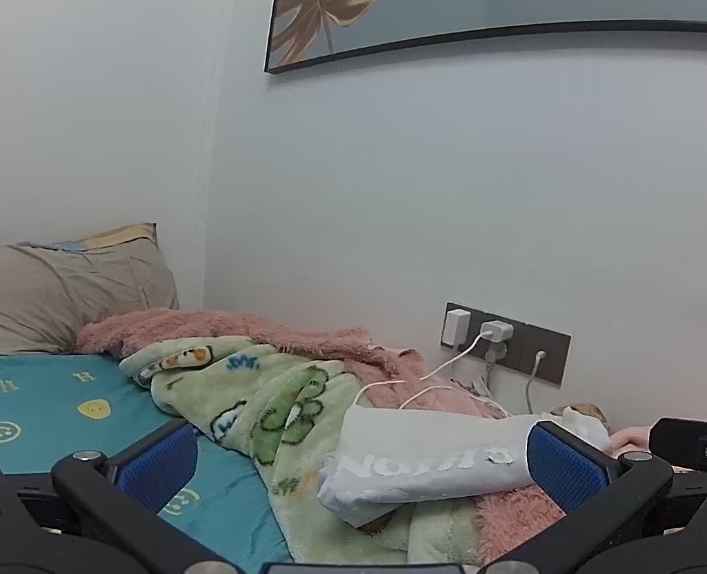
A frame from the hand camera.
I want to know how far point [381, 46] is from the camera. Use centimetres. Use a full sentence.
Point [381, 46] has a depth from the camera of 101.5cm.
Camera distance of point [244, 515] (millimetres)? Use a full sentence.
Point [244, 515] has a depth from the camera of 641mm.
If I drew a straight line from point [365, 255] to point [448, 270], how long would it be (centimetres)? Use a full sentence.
As the crow flies, point [365, 255] to point [448, 270] is 21.6cm.
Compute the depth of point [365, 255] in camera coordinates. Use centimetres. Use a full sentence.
Point [365, 255] lies at roughly 110.2cm from the camera.
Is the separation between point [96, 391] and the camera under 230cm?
yes
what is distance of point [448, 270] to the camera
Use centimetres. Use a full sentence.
Looking through the camera, point [448, 270] is about 95.1cm away.
